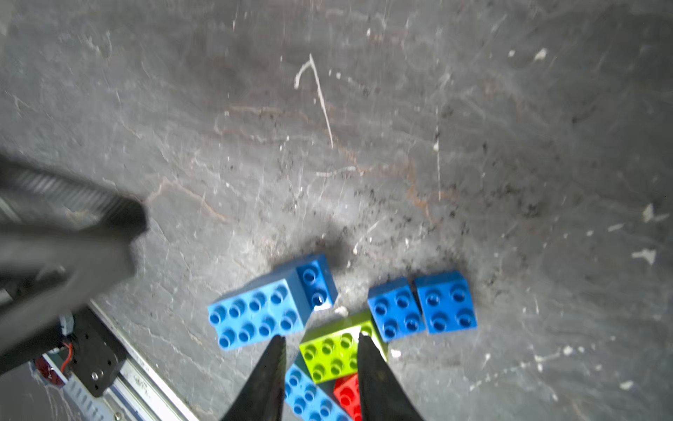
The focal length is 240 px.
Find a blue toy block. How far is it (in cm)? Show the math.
Pixel: (396, 312)
Edge pixels: (373, 318), (416, 302)
Apparent span = √((416 - 373)² + (318 - 302)²) = 46 px
Actual span ≈ 3.2 cm
Distance = focal length · actual span / apparent span = 240 · 3.2 / 46 = 16.7 cm
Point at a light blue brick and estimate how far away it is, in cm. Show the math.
Pixel: (265, 310)
Edge pixels: (211, 323), (305, 296)
Apparent span = √((305 - 211)² + (323 - 296)²) = 98 px
Actual span ≈ 6.7 cm
Distance = focal length · actual span / apparent span = 240 · 6.7 / 98 = 16.4 cm
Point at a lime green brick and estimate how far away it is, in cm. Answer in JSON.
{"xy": [328, 347], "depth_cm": 18.0}
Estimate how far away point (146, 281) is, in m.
0.250
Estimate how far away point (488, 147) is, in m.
0.161
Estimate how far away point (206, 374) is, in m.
0.241
